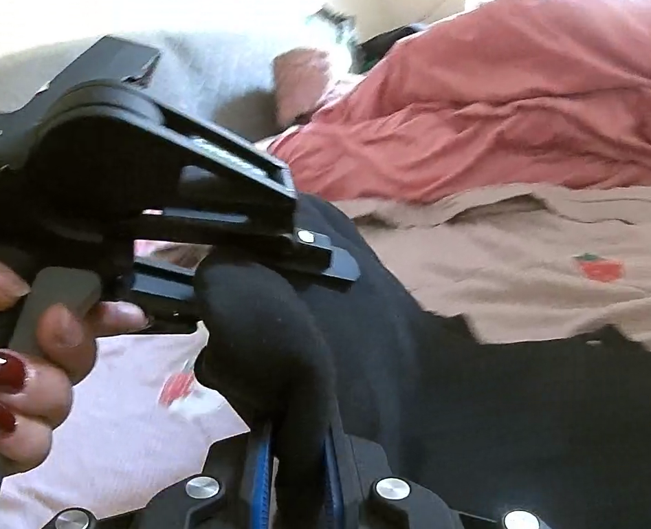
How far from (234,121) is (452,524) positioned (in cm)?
124.4

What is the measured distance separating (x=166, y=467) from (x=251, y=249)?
0.705 ft

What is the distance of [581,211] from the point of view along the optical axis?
17.88 inches

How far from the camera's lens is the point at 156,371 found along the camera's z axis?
40.1 centimetres

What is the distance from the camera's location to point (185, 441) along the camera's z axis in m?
0.29

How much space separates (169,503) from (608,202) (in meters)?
0.55

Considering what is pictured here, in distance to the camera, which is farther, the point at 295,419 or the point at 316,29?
the point at 316,29

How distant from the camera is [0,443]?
0.244 ft

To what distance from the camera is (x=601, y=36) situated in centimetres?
42.2

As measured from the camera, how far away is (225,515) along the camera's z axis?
2.75 inches

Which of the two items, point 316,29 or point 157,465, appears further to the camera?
point 316,29

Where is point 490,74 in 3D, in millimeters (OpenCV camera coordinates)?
(247, -284, 550)

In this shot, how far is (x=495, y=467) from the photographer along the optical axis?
195 mm

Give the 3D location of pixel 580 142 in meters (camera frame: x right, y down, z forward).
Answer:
(0.358, -0.176, 0.497)

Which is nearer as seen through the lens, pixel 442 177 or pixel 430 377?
pixel 430 377

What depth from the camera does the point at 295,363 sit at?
10.2cm

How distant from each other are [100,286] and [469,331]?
0.910 ft

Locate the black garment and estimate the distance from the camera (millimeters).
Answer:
(609,468), 167 millimeters
